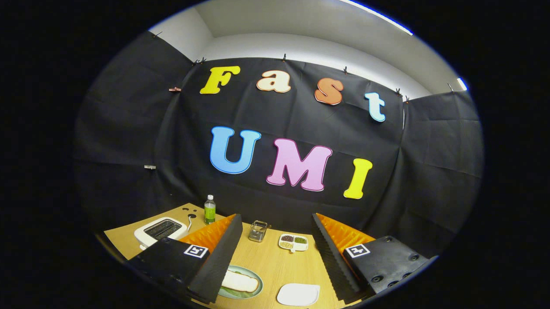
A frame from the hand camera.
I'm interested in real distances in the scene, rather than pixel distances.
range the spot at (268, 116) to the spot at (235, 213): 74.9 centimeters
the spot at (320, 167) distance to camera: 80.8 centimeters
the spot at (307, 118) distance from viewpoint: 84.6 centimeters
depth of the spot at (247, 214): 82.7 centimeters
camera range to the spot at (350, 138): 81.2 centimeters
